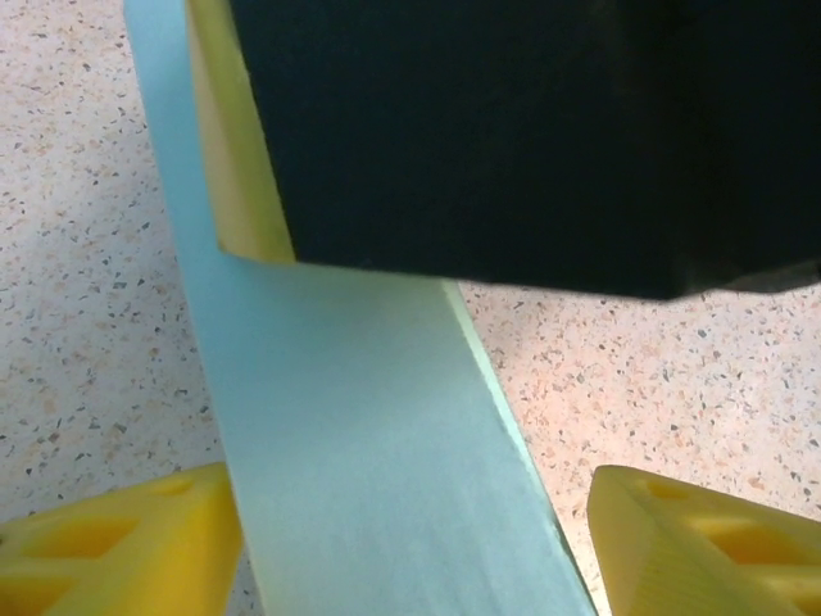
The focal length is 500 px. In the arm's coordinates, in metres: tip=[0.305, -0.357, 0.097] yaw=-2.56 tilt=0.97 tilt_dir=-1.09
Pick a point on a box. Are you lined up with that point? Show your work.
Box: pixel (359, 422)
Spot straight below the gripper: (417, 490)
Offset right in the picture ≈ -0.012 m
Offset up in the picture ≈ 0.007 m
Picture right, in the arm's axes = (cos(yaw), sin(yaw)) = (cos(-2.56), sin(-2.56)) = (-0.836, -0.549)
Picture up, in the arm's axes = (-sin(yaw), cos(yaw)) = (0.549, -0.836)
Move = offset right × picture right + offset up × picture up = -0.012 × (-0.836, -0.549) + 0.007 × (0.549, -0.836) = (0.014, 0.001) m
Target = tip + move = (0.305, -0.357) + (0.014, 0.001) = (0.319, -0.356) m
Length of the move = √(0.014² + 0.001²) = 0.014 m
Lined up (within 0.02 m)? 0.014 < 0.02, so yes
